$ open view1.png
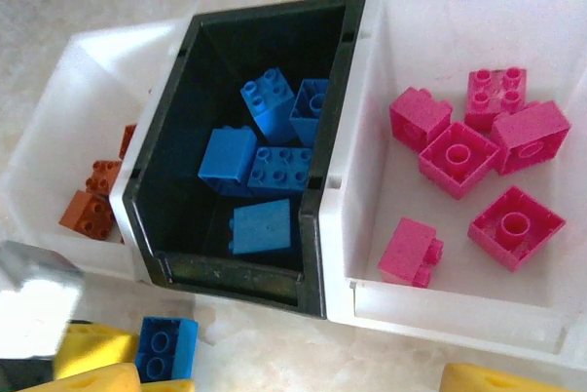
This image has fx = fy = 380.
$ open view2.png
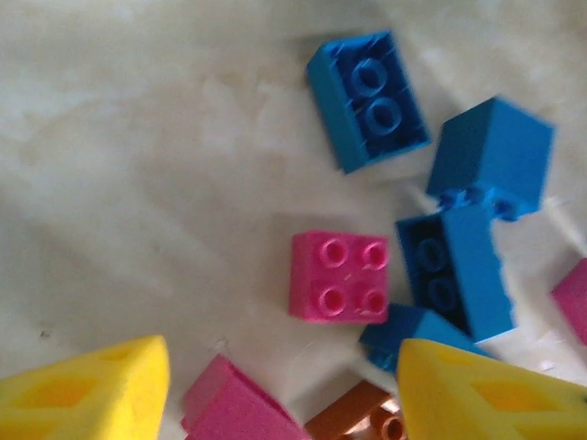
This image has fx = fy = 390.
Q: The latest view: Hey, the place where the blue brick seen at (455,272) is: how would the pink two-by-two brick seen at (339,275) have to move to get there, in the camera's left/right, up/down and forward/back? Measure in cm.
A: right by 4.2cm / up by 0.1cm / forward by 0.2cm
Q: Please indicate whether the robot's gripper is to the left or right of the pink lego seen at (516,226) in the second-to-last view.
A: left
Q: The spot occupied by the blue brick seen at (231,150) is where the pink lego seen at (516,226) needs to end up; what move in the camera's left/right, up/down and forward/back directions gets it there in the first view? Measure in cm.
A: left by 16.1cm / up by 5.4cm / forward by 6.2cm
